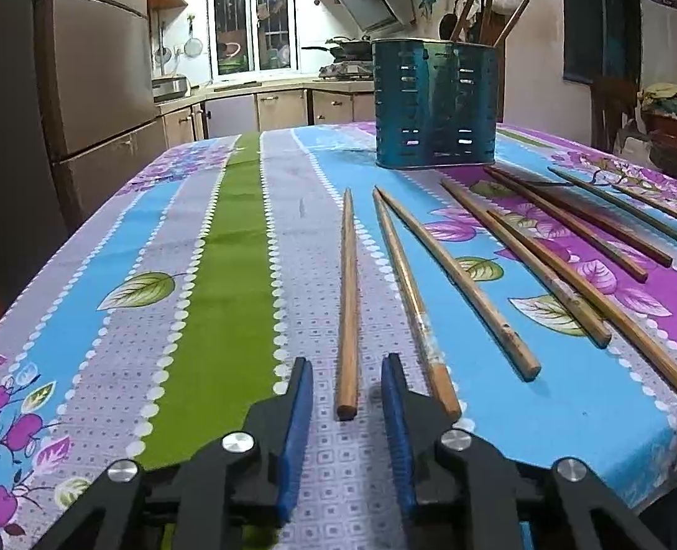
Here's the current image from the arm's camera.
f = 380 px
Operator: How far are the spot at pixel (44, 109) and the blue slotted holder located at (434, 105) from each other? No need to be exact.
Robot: My estimate is 67 cm.
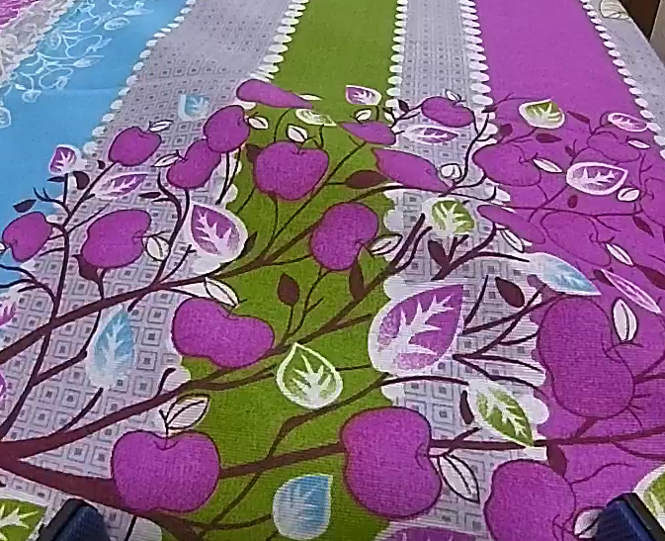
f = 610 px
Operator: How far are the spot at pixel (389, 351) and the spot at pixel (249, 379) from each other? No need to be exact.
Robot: My estimate is 3 cm.
